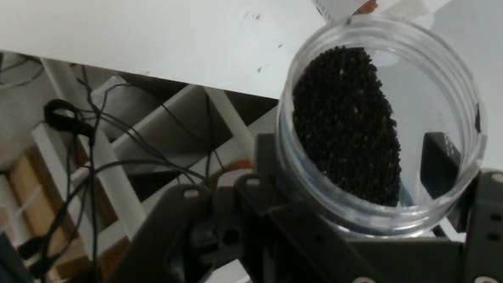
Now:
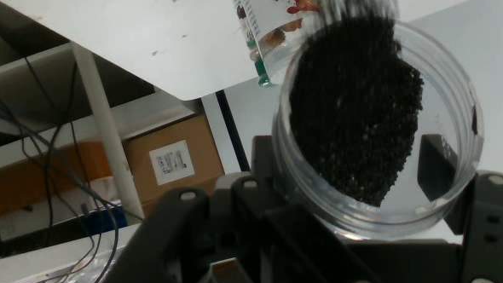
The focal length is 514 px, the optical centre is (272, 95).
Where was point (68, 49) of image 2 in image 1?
[195, 88]
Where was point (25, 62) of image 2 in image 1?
[163, 108]
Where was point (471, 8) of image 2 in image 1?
out of view
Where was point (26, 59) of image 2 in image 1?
[163, 105]
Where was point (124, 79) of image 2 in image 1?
[250, 98]
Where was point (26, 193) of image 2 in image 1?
hidden
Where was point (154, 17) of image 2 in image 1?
[245, 39]
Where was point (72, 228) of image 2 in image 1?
hidden
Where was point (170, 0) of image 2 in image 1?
[253, 19]
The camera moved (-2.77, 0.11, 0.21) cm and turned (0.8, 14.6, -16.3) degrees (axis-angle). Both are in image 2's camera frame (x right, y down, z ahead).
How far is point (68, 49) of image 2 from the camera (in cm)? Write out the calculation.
Match in image 1: (195, 88)
Lens distortion: small
Corrected for the turn = (195, 88) rotated by (-0.8, -14.6, 16.3) degrees = (59, 52)
Shift in x = 59 − 68 = -9 px, too small to triangulate
Depth ≈ 127.8 cm
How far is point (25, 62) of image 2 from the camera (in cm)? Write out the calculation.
Match in image 1: (163, 108)
Lens distortion: small
Corrected for the turn = (163, 108) rotated by (-0.8, -14.6, 16.3) degrees = (17, 63)
Shift in x = 17 − 25 = -8 px, too small to triangulate
Depth ≈ 126.7 cm
